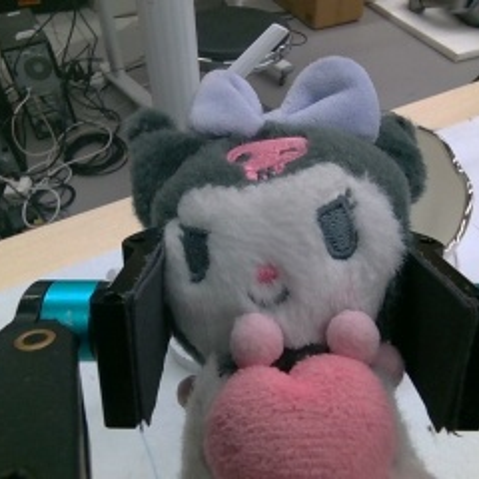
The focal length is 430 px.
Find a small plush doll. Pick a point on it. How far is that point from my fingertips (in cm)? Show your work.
Where the fingertips would meet: at (272, 268), depth: about 11.4 cm
Small plush doll: at (278, 190), depth: about 8.4 cm
Forward = object depth - fingertip depth = 8.4 - 11.4 = -3.0 cm
Right of the fingertips: about -0.1 cm
Down from the fingertips: about -1.7 cm
Total distance = sqrt(forward^2 + right^2 + down^2) = sqrt((-3.0)^2 + (-0.1)^2 + (-1.7)^2) = 3.4 cm
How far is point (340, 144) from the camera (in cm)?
9.1
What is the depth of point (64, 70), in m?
1.778
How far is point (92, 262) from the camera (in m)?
0.376
